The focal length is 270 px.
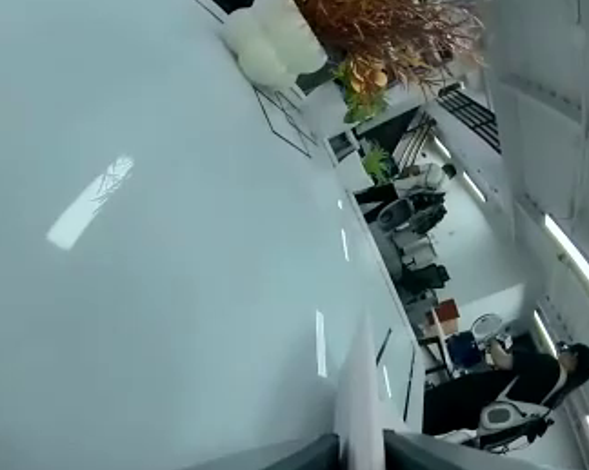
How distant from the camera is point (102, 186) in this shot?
0.313ft

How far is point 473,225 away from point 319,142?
521.1 centimetres

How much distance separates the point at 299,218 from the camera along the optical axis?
23.6 centimetres

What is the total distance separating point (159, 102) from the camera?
14.4cm

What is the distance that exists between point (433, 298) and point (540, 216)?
223.8 cm

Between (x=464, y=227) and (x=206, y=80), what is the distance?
545.1 cm

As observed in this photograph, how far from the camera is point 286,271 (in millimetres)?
178

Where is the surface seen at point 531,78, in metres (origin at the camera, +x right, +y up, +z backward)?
(2.460, 1.930, -2.291)

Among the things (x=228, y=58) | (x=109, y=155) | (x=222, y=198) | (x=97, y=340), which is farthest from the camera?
(x=228, y=58)

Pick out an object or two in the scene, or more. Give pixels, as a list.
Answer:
- calculator [359,430]

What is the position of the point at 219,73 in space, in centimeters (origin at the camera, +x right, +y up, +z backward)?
(-6.7, 13.9, -23.2)

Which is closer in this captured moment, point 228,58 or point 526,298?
point 228,58

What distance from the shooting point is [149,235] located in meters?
0.10

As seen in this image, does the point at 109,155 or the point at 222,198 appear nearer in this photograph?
the point at 109,155

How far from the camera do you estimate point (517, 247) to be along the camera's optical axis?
12.924ft

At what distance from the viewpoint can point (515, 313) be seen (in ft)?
12.55

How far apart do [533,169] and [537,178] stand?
142mm

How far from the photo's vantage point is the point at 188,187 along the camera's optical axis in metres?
0.13
